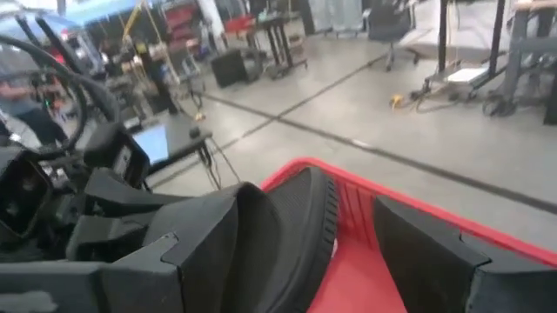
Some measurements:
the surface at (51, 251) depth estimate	190 millimeters
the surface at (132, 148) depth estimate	264 millimeters
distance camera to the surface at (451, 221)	418 millimeters
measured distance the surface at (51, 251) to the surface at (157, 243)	180 millimeters
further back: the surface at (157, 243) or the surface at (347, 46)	The surface at (347, 46)
